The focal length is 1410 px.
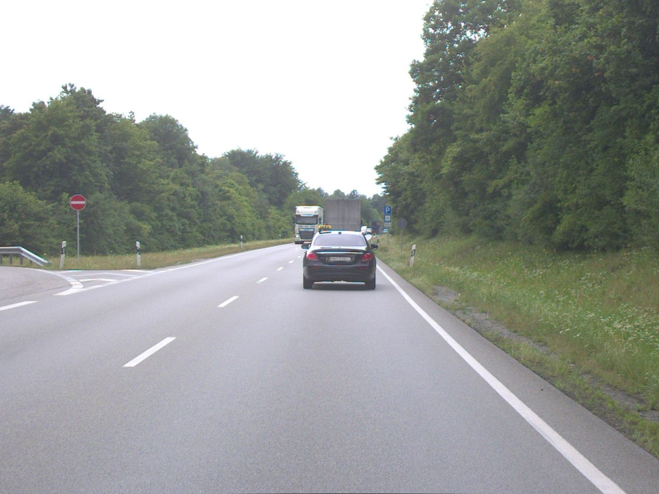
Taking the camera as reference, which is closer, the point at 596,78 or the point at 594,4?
the point at 596,78

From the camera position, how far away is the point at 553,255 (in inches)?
1751

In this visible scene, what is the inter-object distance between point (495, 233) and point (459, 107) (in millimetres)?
6160

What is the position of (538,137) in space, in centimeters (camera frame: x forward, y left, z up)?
(5098, -758, 395)

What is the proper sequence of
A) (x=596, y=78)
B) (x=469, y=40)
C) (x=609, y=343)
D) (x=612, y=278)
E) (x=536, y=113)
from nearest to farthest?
1. (x=609, y=343)
2. (x=612, y=278)
3. (x=596, y=78)
4. (x=536, y=113)
5. (x=469, y=40)

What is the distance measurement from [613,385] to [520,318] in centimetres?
898

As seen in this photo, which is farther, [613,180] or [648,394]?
[613,180]

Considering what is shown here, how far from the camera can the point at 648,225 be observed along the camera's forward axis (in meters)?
30.1

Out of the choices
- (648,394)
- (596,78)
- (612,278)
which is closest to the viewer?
(648,394)

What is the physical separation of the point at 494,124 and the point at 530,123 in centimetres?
449

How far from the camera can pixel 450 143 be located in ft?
230

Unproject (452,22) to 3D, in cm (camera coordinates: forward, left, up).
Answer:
(6690, -582, 1059)

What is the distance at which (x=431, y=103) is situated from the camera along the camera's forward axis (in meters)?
64.0

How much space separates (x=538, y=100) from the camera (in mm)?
48155

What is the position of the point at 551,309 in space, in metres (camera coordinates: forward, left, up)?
(23.65, -3.72, -1.04)

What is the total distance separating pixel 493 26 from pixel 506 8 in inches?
41.6

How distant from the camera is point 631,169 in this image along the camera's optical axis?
3348cm

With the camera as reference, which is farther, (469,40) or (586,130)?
(469,40)

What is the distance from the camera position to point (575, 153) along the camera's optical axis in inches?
1531

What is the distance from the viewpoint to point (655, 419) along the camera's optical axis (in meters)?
11.1

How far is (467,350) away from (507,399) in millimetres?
4699

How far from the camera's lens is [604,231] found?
36289 mm

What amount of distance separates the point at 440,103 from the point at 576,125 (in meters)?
23.1
